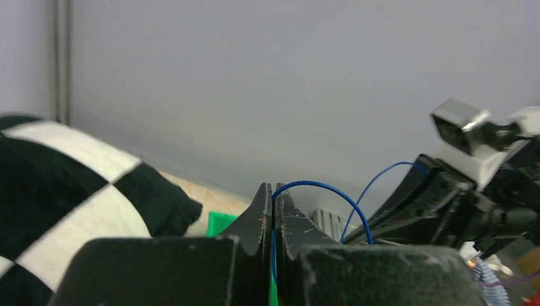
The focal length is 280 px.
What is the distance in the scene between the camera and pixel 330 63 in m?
0.585

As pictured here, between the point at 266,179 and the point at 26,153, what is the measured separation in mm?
526

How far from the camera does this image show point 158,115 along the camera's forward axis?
2.243ft

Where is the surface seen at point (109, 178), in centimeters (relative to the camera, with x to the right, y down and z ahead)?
(-24.4, 3.7, 40.4)

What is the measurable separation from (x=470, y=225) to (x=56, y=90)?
817 millimetres

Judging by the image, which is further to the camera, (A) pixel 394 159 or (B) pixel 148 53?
(A) pixel 394 159

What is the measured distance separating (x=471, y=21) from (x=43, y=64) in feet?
2.872

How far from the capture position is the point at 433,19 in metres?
0.523

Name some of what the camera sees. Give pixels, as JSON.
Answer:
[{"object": "thin blue cable", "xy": [325, 187]}]

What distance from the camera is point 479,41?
54.1cm

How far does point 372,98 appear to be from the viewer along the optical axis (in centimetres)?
62.4

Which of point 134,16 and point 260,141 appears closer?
point 134,16

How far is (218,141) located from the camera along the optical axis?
2.352ft

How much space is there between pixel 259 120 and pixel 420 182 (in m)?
0.465

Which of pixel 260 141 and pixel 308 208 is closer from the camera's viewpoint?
pixel 260 141

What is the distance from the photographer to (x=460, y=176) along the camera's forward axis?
0.798 feet

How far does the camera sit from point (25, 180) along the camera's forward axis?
32.4cm

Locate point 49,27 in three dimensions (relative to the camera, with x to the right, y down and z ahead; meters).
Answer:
(-0.459, -0.255, 0.555)
